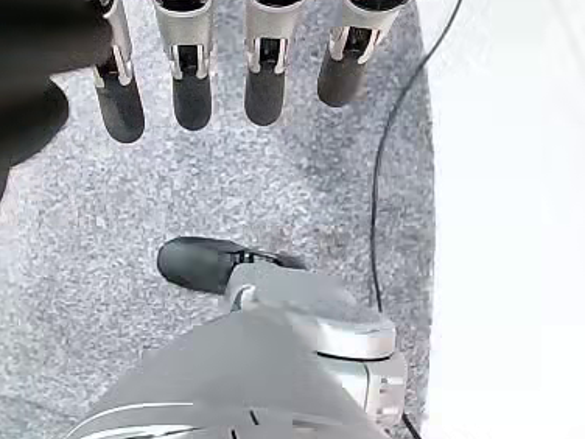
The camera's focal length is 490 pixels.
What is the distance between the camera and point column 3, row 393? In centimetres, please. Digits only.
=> 62.8
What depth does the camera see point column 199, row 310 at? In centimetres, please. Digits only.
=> 63.7
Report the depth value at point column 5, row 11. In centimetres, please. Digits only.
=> 6.4
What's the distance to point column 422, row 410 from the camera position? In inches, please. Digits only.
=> 26.0
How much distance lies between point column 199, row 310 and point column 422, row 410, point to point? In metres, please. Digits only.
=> 0.312
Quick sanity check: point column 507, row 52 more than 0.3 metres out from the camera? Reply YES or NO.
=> YES
